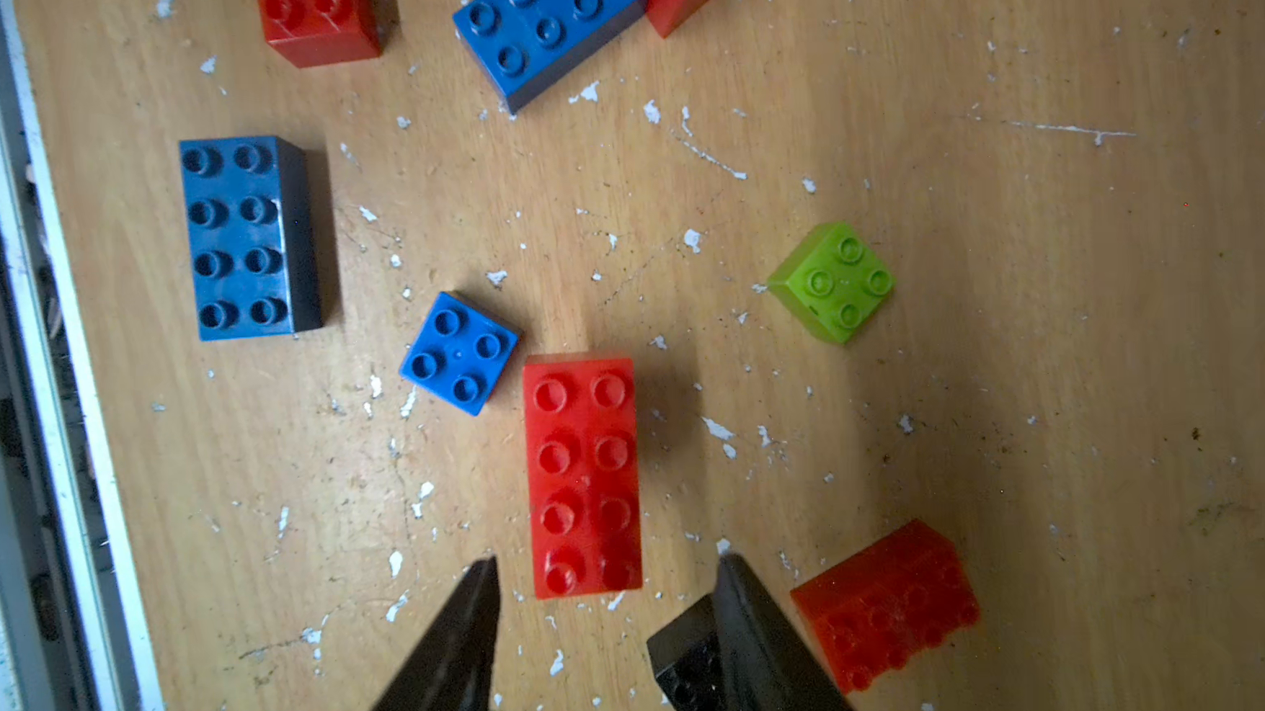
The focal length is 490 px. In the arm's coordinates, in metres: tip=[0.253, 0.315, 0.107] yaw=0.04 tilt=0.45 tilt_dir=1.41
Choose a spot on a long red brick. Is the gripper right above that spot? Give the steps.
Long red brick: pixel (582, 474)
Where the gripper would land: (583, 501)
Error right in the image: about -0.001 m
Error up in the image: about 0.007 m
Image right, in the arm's axes = (cos(yaw), sin(yaw)) = (cos(0.04), sin(0.04)) = (0.999, 0.040)
Image up, in the arm's axes = (-sin(yaw), cos(yaw)) = (-0.040, 0.999)
Move = error right * image right + error up * image up = -0.001 * (0.999, 0.040) + 0.007 * (-0.040, 0.999) = (-0.001, 0.007) m
Target = tip + move = (0.253, 0.315) + (-0.001, 0.007) = (0.252, 0.322) m
Distance to move = sqrt((-0.001)^2 + 0.007^2) = 0.007 m
Lined up (within 0.02 m)? 0.007 < 0.02, so yes
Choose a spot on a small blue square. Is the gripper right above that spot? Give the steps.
Small blue square: pixel (460, 352)
Where the gripper would land: (583, 501)
Error right in the image: about -0.041 m
Error up in the image: about 0.035 m
Image right, in the arm's axes = (cos(yaw), sin(yaw)) = (cos(0.04), sin(0.04)) = (0.999, 0.040)
Image up, in the arm's axes = (-sin(yaw), cos(yaw)) = (-0.040, 0.999)
Move = error right * image right + error up * image up = -0.041 * (0.999, 0.040) + 0.035 * (-0.040, 0.999) = (-0.042, 0.033) m
Target = tip + move = (0.253, 0.315) + (-0.042, 0.033) = (0.211, 0.348) m
Distance to move = sqrt((-0.042)^2 + 0.033^2) = 0.053 m
Lined up (within 0.02 m)? 0.053 >= 0.02, so no
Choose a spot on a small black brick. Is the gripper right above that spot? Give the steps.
Small black brick: pixel (686, 673)
Where the gripper would land: (583, 501)
Error right in the image: about 0.041 m
Error up in the image: about -0.077 m
Image right, in the arm's axes = (cos(yaw), sin(yaw)) = (cos(0.04), sin(0.04)) = (0.999, 0.040)
Image up, in the arm's axes = (-sin(yaw), cos(yaw)) = (-0.040, 0.999)
Move = error right * image right + error up * image up = 0.041 * (0.999, 0.040) + (-0.077) * (-0.040, 0.999) = (0.044, -0.075) m
Target = tip + move = (0.253, 0.315) + (0.044, -0.075) = (0.297, 0.240) m
Distance to move = sqrt(0.044^2 + (-0.075)^2) = 0.087 m
Lined up (within 0.02 m)? 0.087 >= 0.02, so no
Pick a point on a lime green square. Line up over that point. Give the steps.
Lime green square: pixel (833, 282)
Where the gripper would land: (583, 501)
Error right in the image: about 0.091 m
Error up in the image: about 0.059 m
Image right, in the arm's axes = (cos(yaw), sin(yaw)) = (cos(0.04), sin(0.04)) = (0.999, 0.040)
Image up, in the arm's axes = (-sin(yaw), cos(yaw)) = (-0.040, 0.999)
Move = error right * image right + error up * image up = 0.091 * (0.999, 0.040) + 0.059 * (-0.040, 0.999) = (0.089, 0.063) m
Target = tip + move = (0.253, 0.315) + (0.089, 0.063) = (0.342, 0.378) m
Distance to move = sqrt(0.089^2 + 0.063^2) = 0.109 m
Already lined up (within 0.02 m)? 0.109 >= 0.02, so no
